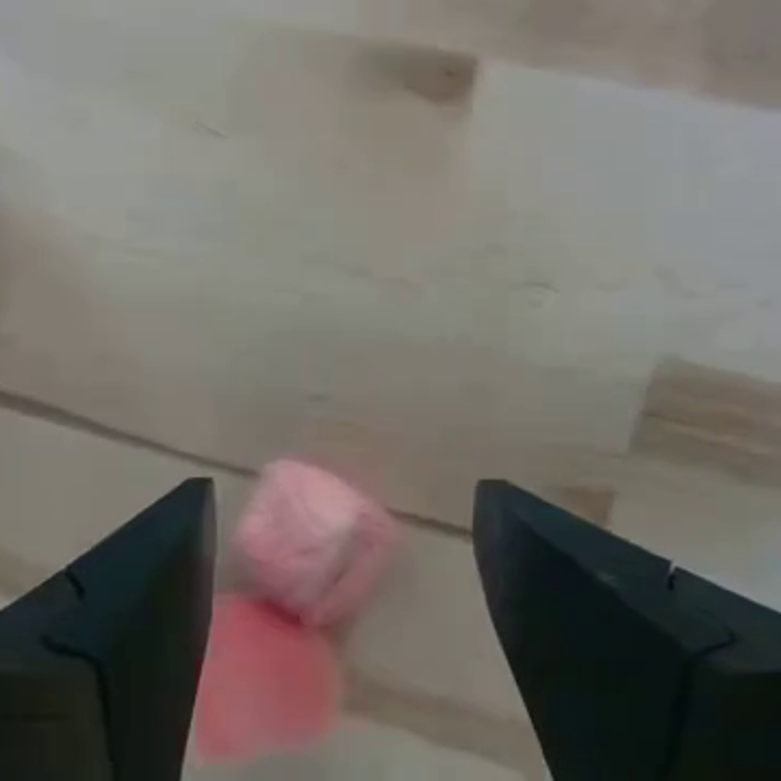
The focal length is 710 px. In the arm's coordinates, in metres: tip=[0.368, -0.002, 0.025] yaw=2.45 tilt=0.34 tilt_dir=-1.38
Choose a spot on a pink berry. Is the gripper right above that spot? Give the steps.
Pink berry: pixel (311, 541)
Spot straight below the gripper: (392, 464)
Gap right in the image ≈ -0.012 m
Gap up in the image ≈ -0.012 m
Image right, in the arm's axes = (cos(yaw), sin(yaw)) = (cos(2.45), sin(2.45)) = (-0.770, 0.638)
Image up, in the arm's axes = (-sin(yaw), cos(yaw)) = (-0.638, -0.770)
Move = gap right * image right + gap up * image up = -0.012 * (-0.770, 0.638) + (-0.012) * (-0.638, -0.770) = (0.017, 0.002) m
Target = tip + move = (0.368, -0.002) + (0.017, 0.002) = (0.385, 0.000) m
Length of the move = sqrt(0.017^2 + 0.002^2) = 0.017 m
Lined up (within 0.02 m)? 0.017 < 0.02, so yes
